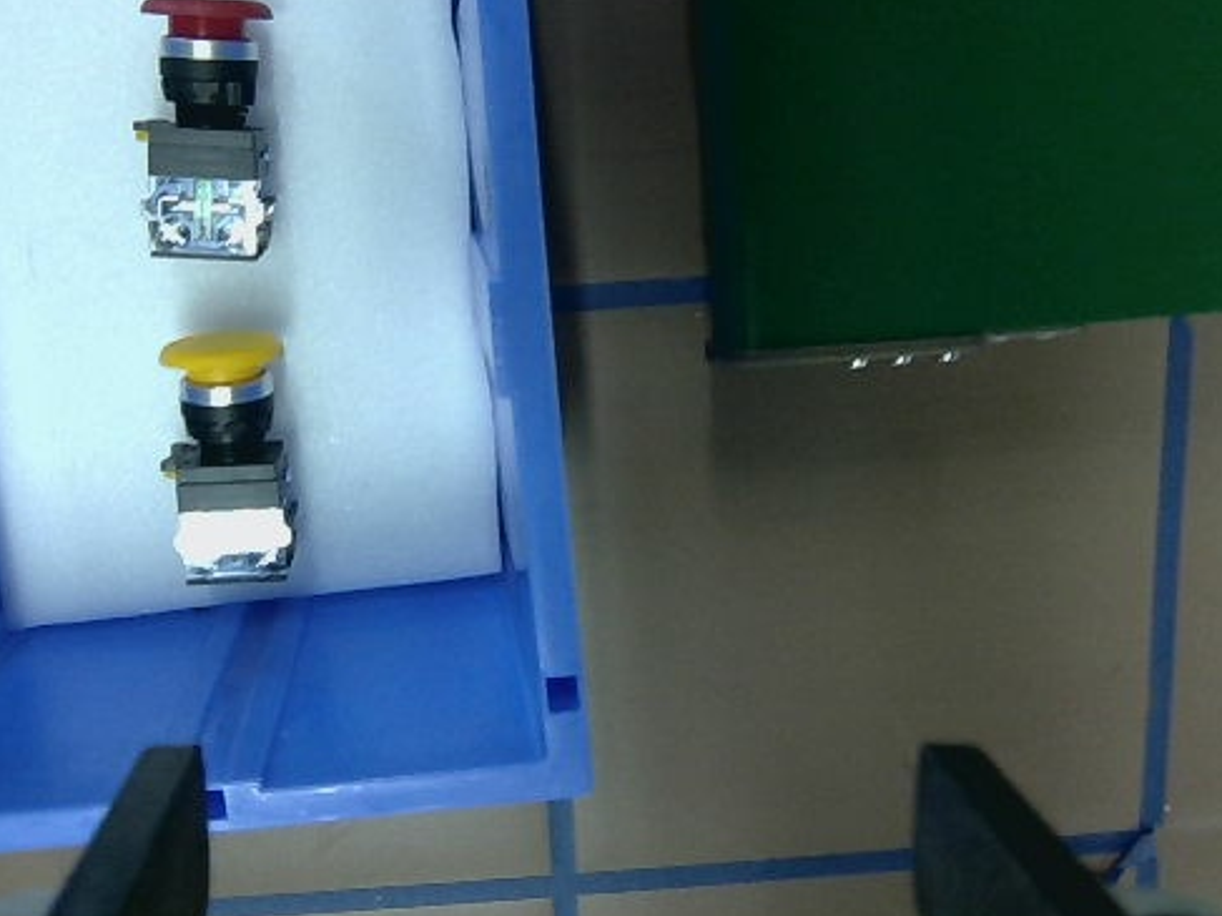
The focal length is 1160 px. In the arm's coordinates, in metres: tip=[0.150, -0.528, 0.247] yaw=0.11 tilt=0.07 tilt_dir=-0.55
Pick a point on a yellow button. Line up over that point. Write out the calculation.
Yellow button: pixel (232, 357)
Spot straight below the gripper: (504, 491)
Error right in the image ≈ -0.080 m
Error up in the image ≈ 0.026 m
Image right, in the arm's axes = (cos(yaw), sin(yaw)) = (cos(0.11), sin(0.11)) = (0.994, 0.110)
Image up, in the arm's axes = (-sin(yaw), cos(yaw)) = (-0.110, 0.994)
Move = error right × image right + error up × image up = -0.080 × (0.994, 0.110) + 0.026 × (-0.110, 0.994) = (-0.082, 0.017) m
Target = tip + move = (0.150, -0.528) + (-0.082, 0.017) = (0.068, -0.511) m
Distance to move = √((-0.082)² + 0.017²) = 0.084 m
Lined up before moving (within 0.02 m)? 0.084 ≥ 0.02, so no
